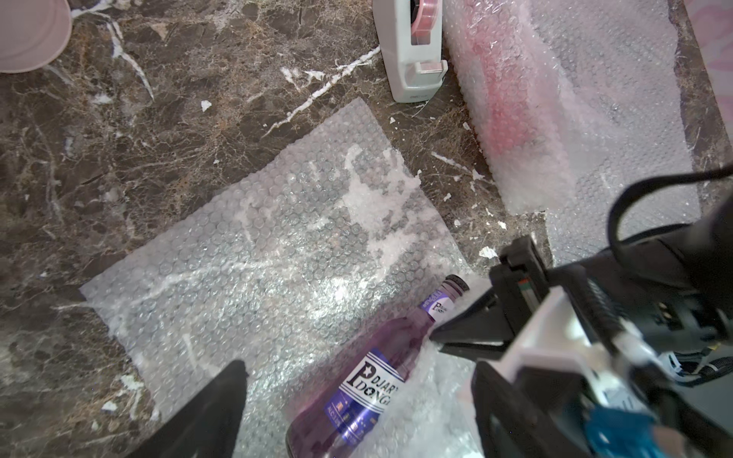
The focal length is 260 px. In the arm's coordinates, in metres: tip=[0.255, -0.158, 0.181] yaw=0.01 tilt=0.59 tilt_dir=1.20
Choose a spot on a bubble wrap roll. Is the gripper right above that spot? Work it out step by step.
Bubble wrap roll: pixel (322, 247)
Going straight down, the gripper lands at: (318, 293)
Error right in the picture: about 0.003 m
Error up in the picture: about 0.045 m
Picture right, in the arm's axes = (cos(yaw), sin(yaw)) = (cos(0.01), sin(0.01)) = (1.000, 0.010)
Picture up, in the arm's axes = (-sin(yaw), cos(yaw)) = (-0.010, 1.000)
Move = error right * picture right + error up * picture up = 0.003 * (1.000, 0.010) + 0.045 * (-0.010, 1.000) = (0.003, 0.045) m
Target = tip + move = (0.255, -0.158) + (0.003, 0.045) = (0.258, -0.113) m
Length of the move = sqrt(0.003^2 + 0.045^2) = 0.045 m
Lined up (within 0.02 m)? 0.045 >= 0.02, so no
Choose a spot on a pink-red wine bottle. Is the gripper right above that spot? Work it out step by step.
Pink-red wine bottle: pixel (326, 431)
Going straight down, the gripper lands at: (318, 293)
Error right in the picture: about 0.005 m
Error up in the picture: about -0.098 m
Picture right, in the arm's axes = (cos(yaw), sin(yaw)) = (cos(0.01), sin(0.01)) = (1.000, 0.010)
Picture up, in the arm's axes = (-sin(yaw), cos(yaw)) = (-0.010, 1.000)
Move = error right * picture right + error up * picture up = 0.005 * (1.000, 0.010) + (-0.098) * (-0.010, 1.000) = (0.006, -0.098) m
Target = tip + move = (0.255, -0.158) + (0.006, -0.098) = (0.261, -0.256) m
Length of the move = sqrt(0.006^2 + (-0.098)^2) = 0.098 m
Lined up (within 0.02 m)? 0.098 >= 0.02, so no
